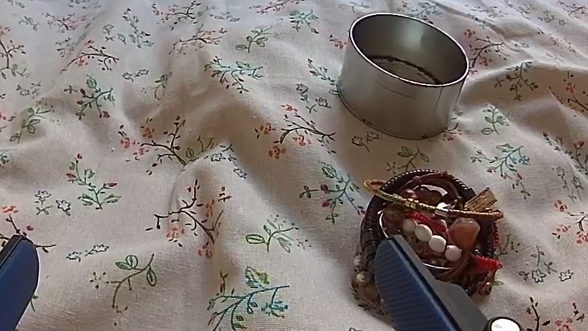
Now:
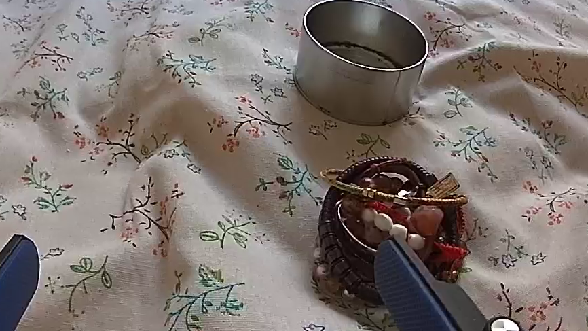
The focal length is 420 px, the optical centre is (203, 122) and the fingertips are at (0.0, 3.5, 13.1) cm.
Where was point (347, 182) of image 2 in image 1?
[390, 192]
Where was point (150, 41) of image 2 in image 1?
[197, 46]
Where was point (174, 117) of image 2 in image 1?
[221, 122]
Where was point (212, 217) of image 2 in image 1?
[257, 221]
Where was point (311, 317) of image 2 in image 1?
[351, 321]
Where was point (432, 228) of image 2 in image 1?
[469, 241]
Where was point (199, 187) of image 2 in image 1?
[246, 192]
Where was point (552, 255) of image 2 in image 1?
[579, 273]
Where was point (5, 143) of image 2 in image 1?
[50, 139]
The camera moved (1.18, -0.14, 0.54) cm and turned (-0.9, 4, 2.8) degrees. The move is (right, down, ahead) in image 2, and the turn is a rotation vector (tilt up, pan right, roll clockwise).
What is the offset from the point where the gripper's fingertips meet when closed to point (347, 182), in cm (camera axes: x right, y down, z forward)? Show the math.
Same point in image 1: (390, 192)
Lens distortion: too large to triangulate
Depth by eye ≈ 20.9 cm
Right of the camera ≈ 7.5 cm
Down from the camera ≈ 3.1 cm
Offset = (right, down, depth) - fingertips = (7.5, 3.1, 20.9) - (0.0, 3.5, 13.1) = (7.5, -0.4, 7.8) cm
Would closing now pinch that exact spot? no
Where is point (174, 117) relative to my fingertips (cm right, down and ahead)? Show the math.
Same point in image 1: (221, 122)
Lens distortion: small
Corrected for the turn = (221, 122) rotated by (0.9, -4, -2.8) degrees = (191, 115)
Shift in x = 191 - 174 = 17 px
Pixels from centre = 191 - 203 = -12 px
Depth = (focal length * move right - pixels from centre * move ahead) / shift = (420 * 1.18 - (-12) * 0.54) / 17 = (495.6 - (-6.48)) / 17 = 502.08 / 17 = 29.5 cm
Right of the camera = (x - centre x) * depth / focal length = (174 - 203) * 29.5 / 420 = -2.0 cm
Down from the camera = (y - centre y) * depth / focal length = (117 - 122) * 29.5 / 420 = -0.4 cm
Offset = (right, down, depth) - fingertips = (-2.0, -0.4, 29.5) - (0.0, 3.5, 13.1) = (-2.0, -3.9, 16.4) cm
Would closing now pinch that exact spot? no
